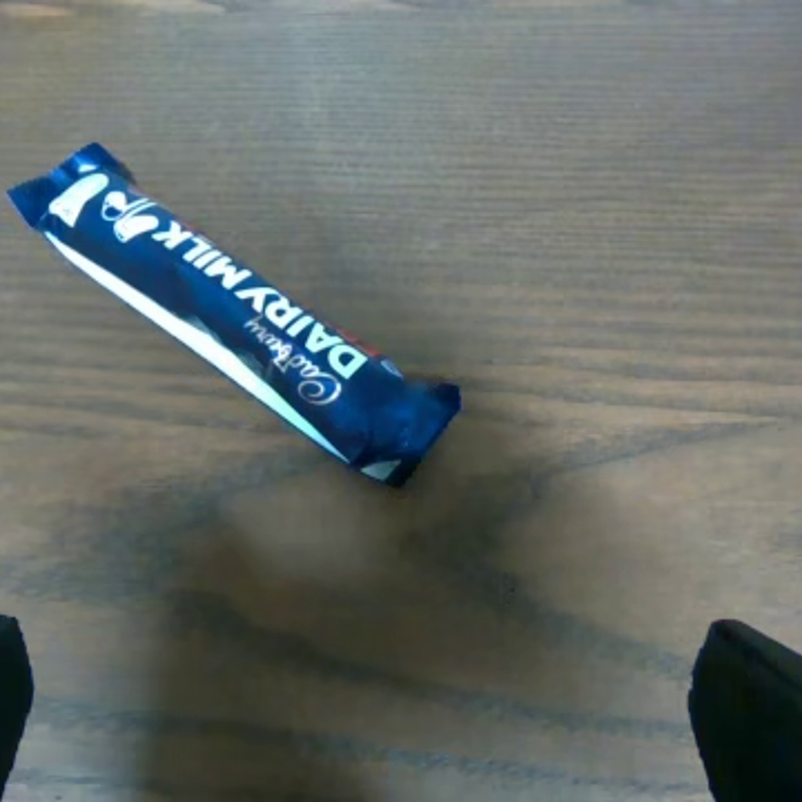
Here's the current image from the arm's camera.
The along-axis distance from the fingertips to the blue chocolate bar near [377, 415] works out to 9.9 cm.
